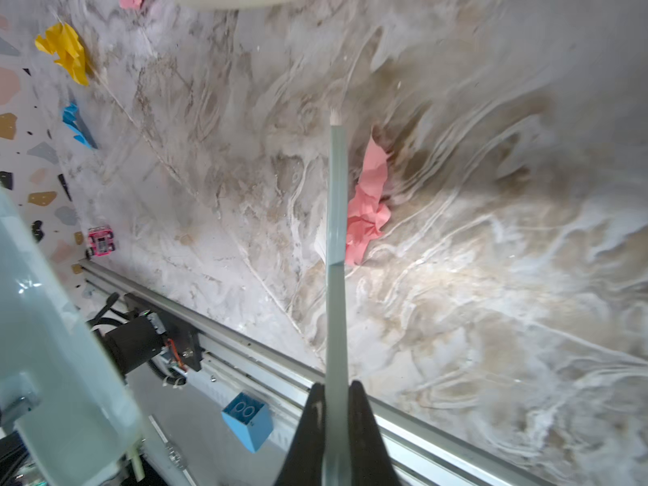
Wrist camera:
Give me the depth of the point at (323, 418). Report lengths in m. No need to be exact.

0.08

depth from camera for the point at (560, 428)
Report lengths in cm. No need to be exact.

16

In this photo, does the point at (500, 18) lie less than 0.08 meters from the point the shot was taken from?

no

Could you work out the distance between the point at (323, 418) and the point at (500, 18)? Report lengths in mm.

176

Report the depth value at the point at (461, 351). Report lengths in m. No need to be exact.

0.18

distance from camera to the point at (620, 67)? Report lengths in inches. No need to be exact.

4

